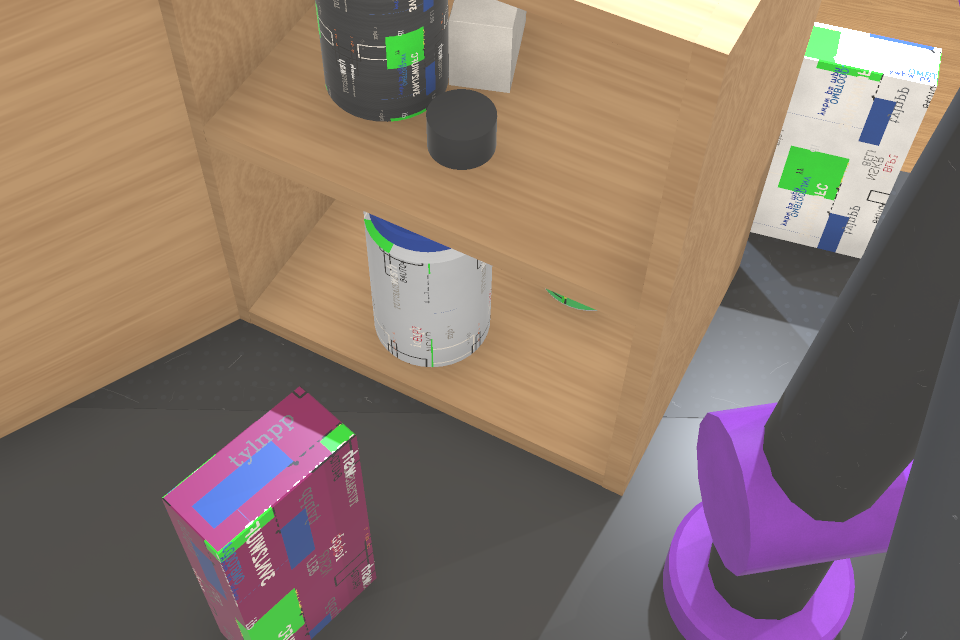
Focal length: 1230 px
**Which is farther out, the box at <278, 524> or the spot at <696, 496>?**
spot at <696, 496>

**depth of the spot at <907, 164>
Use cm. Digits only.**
211.0

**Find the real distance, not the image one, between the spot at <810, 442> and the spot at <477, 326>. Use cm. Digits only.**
31.4

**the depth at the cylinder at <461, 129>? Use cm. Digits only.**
68.9

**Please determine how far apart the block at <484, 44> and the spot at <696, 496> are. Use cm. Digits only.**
32.7

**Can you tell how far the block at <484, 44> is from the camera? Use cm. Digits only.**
71.2

